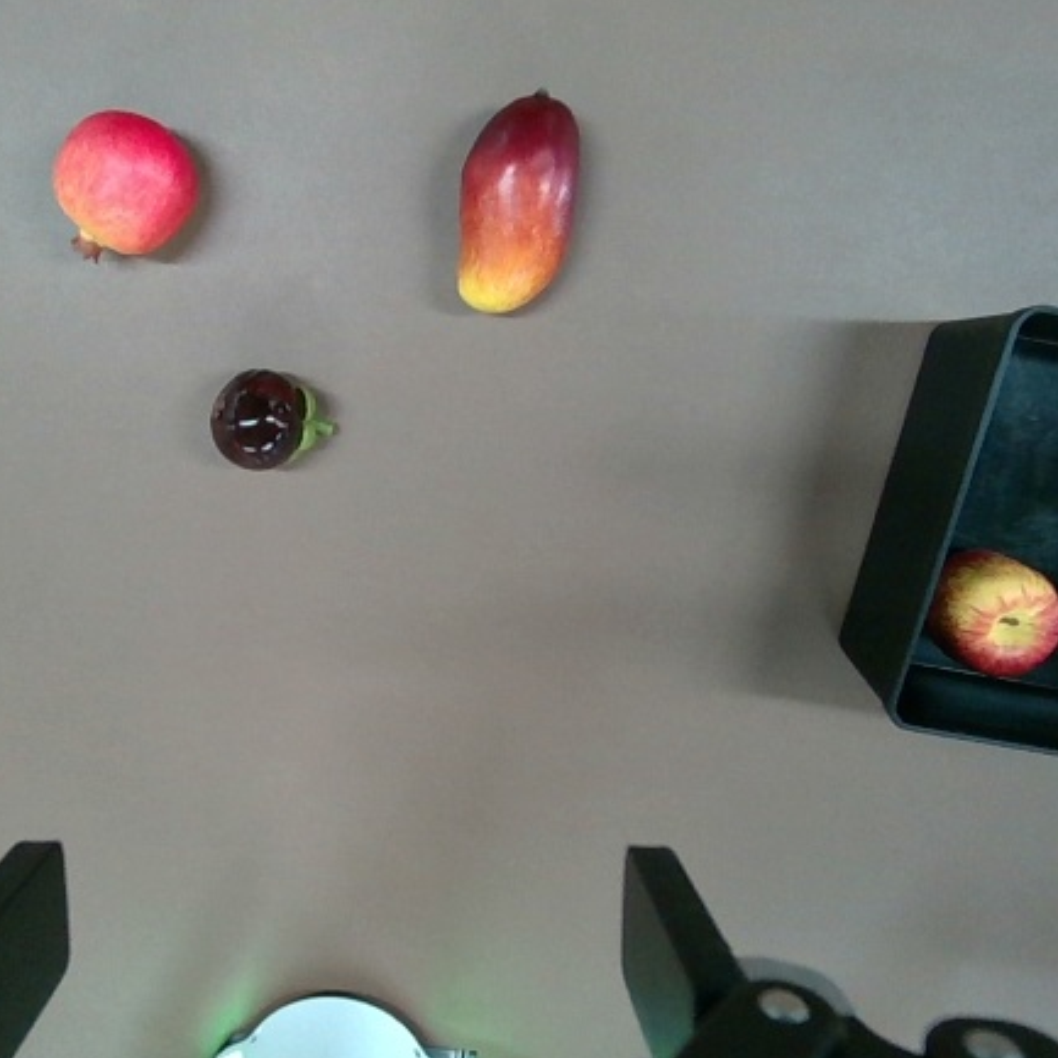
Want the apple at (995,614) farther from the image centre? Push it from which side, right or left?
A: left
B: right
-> A
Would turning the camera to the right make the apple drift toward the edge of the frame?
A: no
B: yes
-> A
